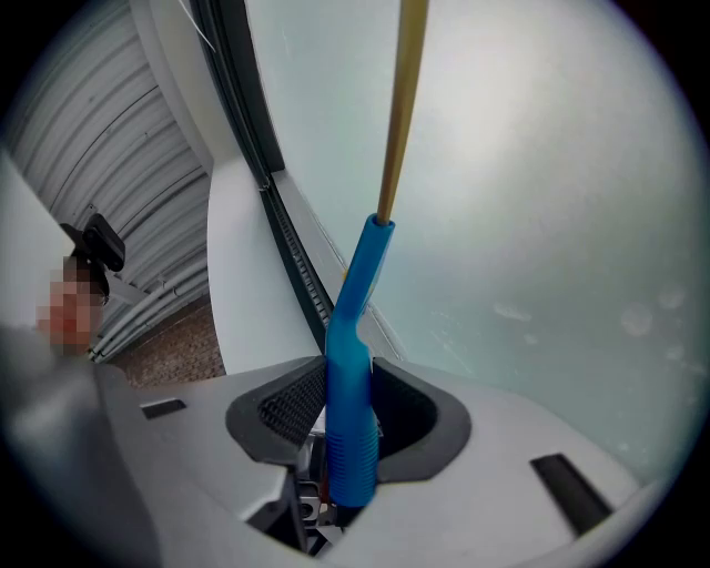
deeper of point [321, 382] and point [229, 348]: point [229, 348]
point [293, 373] distance from viewpoint: 7 centimetres
point [372, 399] distance to camera: 9 centimetres
camera depth of point [209, 365]: 112 centimetres
depth reading for point [210, 336]: 123 centimetres
estimated depth of point [422, 391]: 6 centimetres
3D dist point [372, 399] to point [321, 382]: 3 centimetres
point-to-point distance point [229, 348]–point [422, 391]: 42 centimetres
